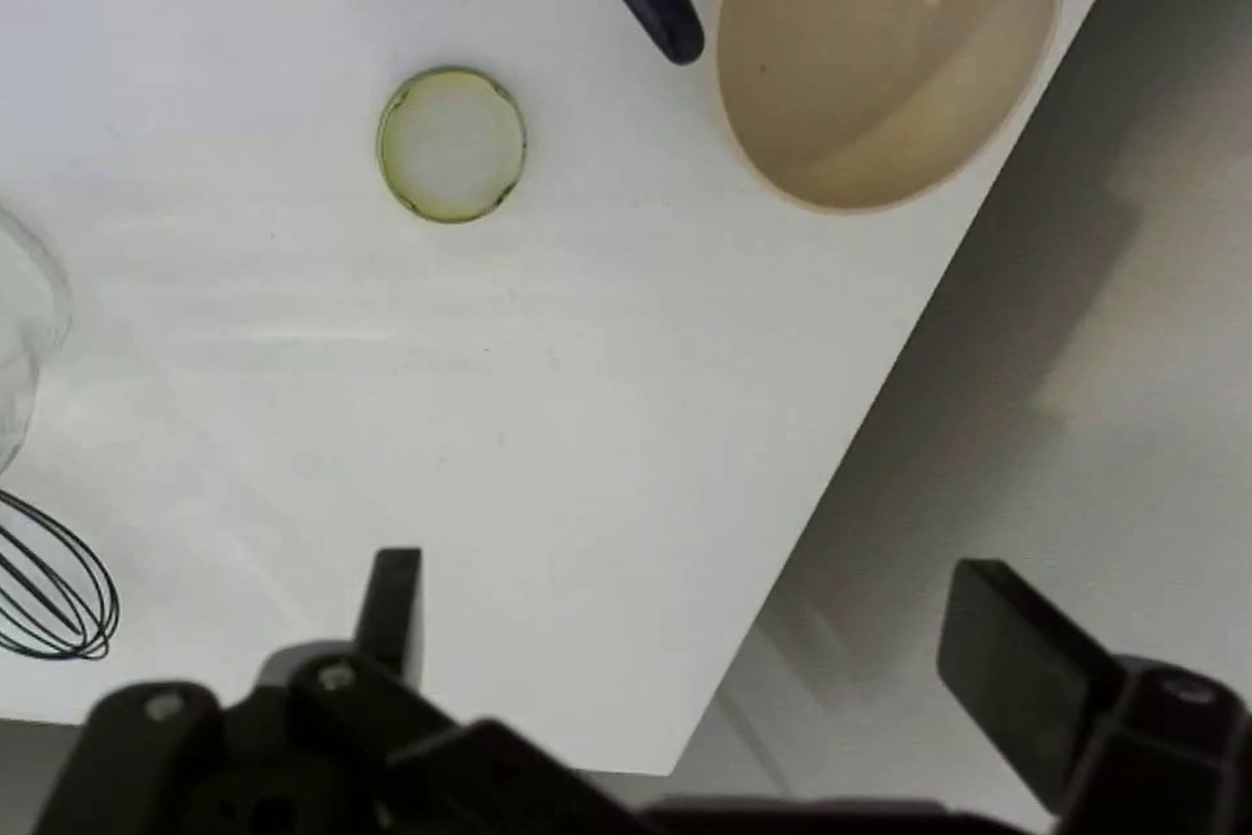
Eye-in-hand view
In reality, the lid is 7 cm wide.
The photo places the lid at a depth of 43 cm.
